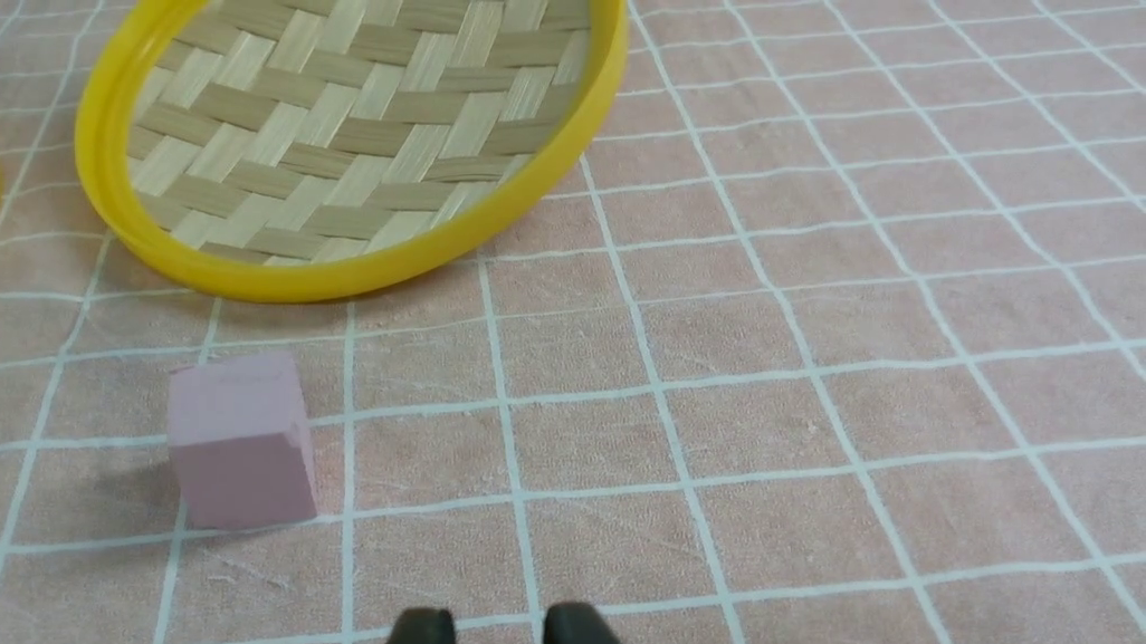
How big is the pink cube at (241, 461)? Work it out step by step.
Actual size ≈ 4.8 cm
Endpoints: (229, 359), (250, 528)
Size in the image = √((250 - 229)² + (528 - 359)²) = 170 px
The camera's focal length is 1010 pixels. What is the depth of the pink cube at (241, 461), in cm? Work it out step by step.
Distance from the camera = focal length · actual size / size in the image = 1010 · 4.8 / 170 = 28.5 cm
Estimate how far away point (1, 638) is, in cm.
26.4
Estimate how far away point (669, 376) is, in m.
0.316
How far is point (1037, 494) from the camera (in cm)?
27.2
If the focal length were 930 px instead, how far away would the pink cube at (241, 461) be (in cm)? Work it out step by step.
Distance from the camera = focal length · actual size / size in the image = 930 · 4.8 / 170 = 26.3 cm
